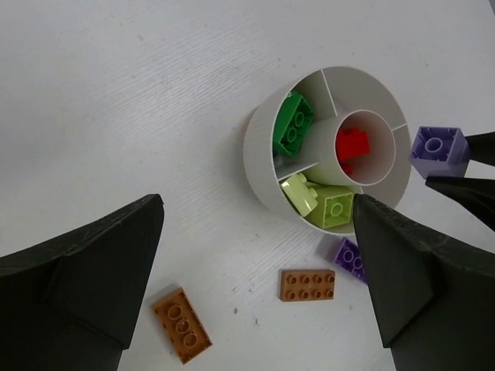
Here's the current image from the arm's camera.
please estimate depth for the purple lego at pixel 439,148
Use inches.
about 10.3 in
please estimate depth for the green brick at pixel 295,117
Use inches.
about 11.6 in
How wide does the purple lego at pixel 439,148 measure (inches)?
about 1.8 in
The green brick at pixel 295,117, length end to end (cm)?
about 5.3 cm
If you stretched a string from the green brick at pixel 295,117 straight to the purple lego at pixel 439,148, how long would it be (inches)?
about 4.6 in
